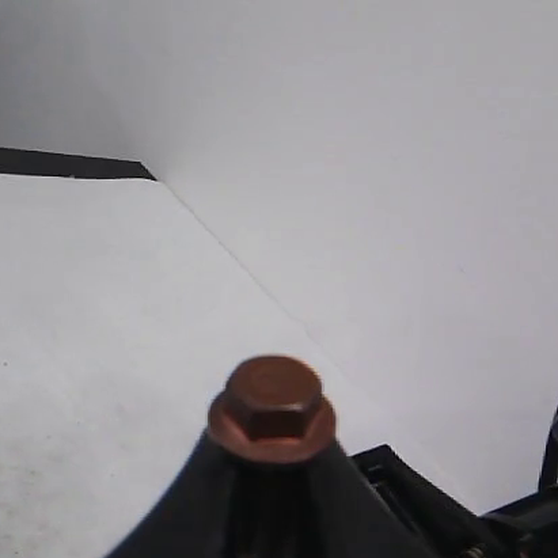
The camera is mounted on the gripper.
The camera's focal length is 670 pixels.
Question: The copper-coloured hex-headed metal bolt located at (273, 417) — how wide is it in reality (centimetres)?
Answer: 2.0 cm

